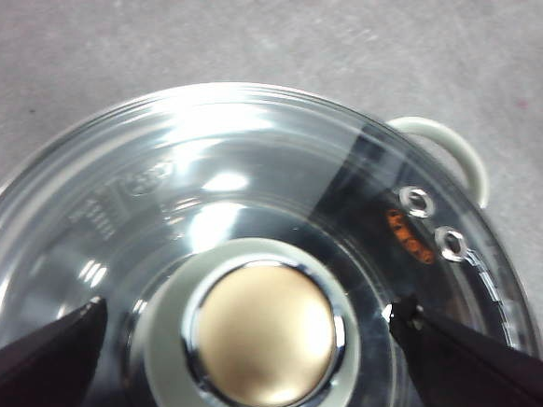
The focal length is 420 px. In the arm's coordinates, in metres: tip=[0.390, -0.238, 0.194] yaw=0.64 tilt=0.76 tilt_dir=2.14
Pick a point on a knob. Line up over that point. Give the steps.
Knob: at (265, 339)
Spot straight below the gripper: (251, 310)
Offset right in the image ~ 0.004 m
Offset up in the image ~ -0.010 m
Image right, in the arm's axes = (cos(yaw), sin(yaw)) = (cos(0.64), sin(0.64)) = (0.802, 0.597)
Image up, in the arm's axes = (-sin(yaw), cos(yaw)) = (-0.597, 0.802)
Move = offset right * image right + offset up * image up = 0.004 * (0.802, 0.597) + (-0.010) * (-0.597, 0.802) = (0.009, -0.006) m
New position = tip + move = (0.390, -0.238) + (0.009, -0.006) = (0.399, -0.244) m
Length of the move = sqrt(0.009**2 + (-0.006)**2) = 0.011 m
Lined up to begin with (within 0.02 m)? 0.011 < 0.02, so yes
